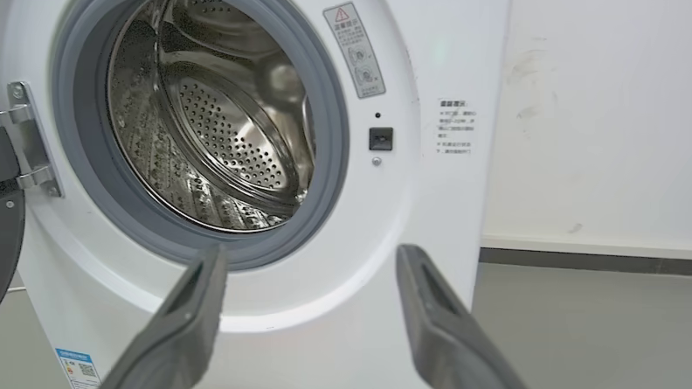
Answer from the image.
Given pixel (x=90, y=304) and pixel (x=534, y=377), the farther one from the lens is pixel (x=534, y=377).
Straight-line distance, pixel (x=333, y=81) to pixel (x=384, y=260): 18 cm.
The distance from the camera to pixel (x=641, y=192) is 98 cm.
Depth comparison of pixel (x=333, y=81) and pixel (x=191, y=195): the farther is pixel (x=191, y=195).
